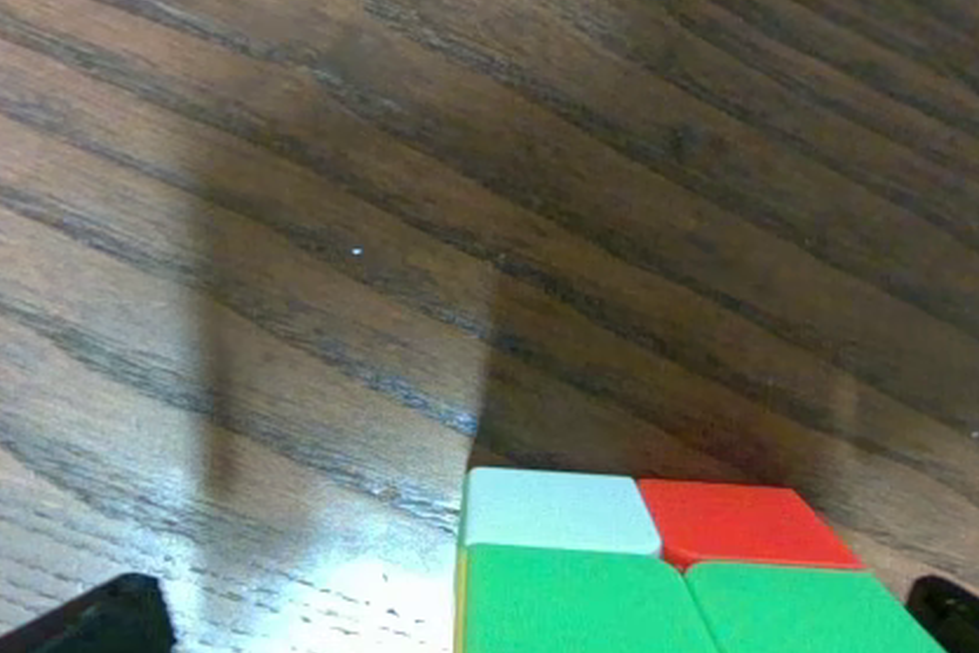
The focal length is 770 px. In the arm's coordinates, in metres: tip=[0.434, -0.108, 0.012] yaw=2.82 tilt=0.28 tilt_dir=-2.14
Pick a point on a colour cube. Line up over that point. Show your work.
Colour cube: at (689, 640)
Where the gripper would land: (505, 547)
Error right in the picture ≈ 0.015 m
Error up in the picture ≈ 0.010 m (measured parallel to the ground, though from here the point appears below the landing spot)
Picture right, in the arm's axes = (cos(yaw), sin(yaw)) = (cos(2.82), sin(2.82)) = (-0.949, 0.316)
Picture up, in the arm's axes = (-sin(yaw), cos(yaw)) = (-0.316, -0.949)
Move = error right · picture right + error up · picture up = 0.015 · (-0.949, 0.316) + 0.010 · (-0.316, -0.949) = (-0.017, -0.005) m
Target = tip + move = (0.434, -0.108) + (-0.017, -0.005) = (0.417, -0.113) m
Distance to move = √((-0.017)² + (-0.005)²) = 0.018 m
Lined up before moving (within 0.02 m)? 0.018 < 0.02, so yes
